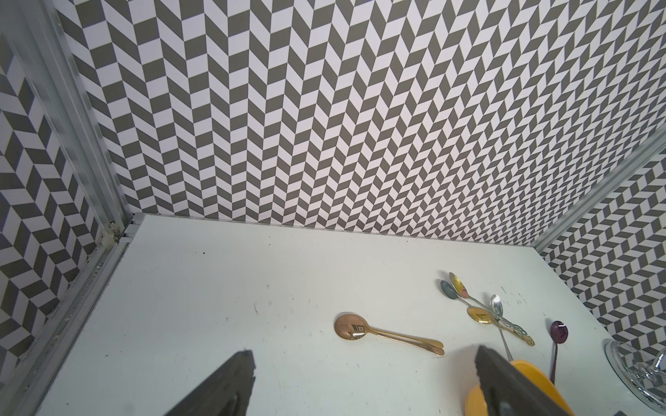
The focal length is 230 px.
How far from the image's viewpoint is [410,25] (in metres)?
0.338

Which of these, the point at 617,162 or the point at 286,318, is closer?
the point at 286,318

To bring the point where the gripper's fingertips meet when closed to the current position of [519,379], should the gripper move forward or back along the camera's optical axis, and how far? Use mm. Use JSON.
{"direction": "back", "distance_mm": 26}

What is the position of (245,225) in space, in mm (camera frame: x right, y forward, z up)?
(-220, 500, -13)

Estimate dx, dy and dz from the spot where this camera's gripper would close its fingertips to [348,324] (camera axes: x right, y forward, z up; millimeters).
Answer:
(0, 310, -122)

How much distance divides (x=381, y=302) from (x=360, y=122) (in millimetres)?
329

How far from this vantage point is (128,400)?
0.888ft

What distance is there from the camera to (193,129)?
0.371 m

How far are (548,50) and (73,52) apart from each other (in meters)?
0.699

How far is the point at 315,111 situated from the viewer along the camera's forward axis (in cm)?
38.9

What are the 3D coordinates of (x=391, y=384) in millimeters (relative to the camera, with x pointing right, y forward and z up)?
(68, 370, -246)

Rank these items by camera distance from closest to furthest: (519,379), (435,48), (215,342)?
(519,379) < (215,342) < (435,48)

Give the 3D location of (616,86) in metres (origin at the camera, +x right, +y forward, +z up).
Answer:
(0.553, 0.479, 0.259)

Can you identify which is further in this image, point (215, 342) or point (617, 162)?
point (617, 162)

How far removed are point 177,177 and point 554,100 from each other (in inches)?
29.16

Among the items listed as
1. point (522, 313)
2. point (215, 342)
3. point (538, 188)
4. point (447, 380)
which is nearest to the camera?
point (215, 342)

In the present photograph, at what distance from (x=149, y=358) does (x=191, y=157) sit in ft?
0.935

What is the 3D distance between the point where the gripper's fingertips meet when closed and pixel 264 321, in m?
0.328

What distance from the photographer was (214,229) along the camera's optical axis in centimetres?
46.8

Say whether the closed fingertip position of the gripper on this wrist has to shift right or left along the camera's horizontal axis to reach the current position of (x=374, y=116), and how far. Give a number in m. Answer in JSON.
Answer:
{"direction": "right", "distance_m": 0.047}

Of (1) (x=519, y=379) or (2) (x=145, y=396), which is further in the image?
(2) (x=145, y=396)

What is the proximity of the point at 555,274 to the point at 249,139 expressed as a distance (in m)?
0.981

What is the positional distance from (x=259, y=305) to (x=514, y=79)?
0.588 metres

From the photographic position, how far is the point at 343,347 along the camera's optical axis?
0.387 meters

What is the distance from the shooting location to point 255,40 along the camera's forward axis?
313 mm

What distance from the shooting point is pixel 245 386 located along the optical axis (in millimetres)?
88

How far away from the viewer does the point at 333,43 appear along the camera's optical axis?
33.3 centimetres
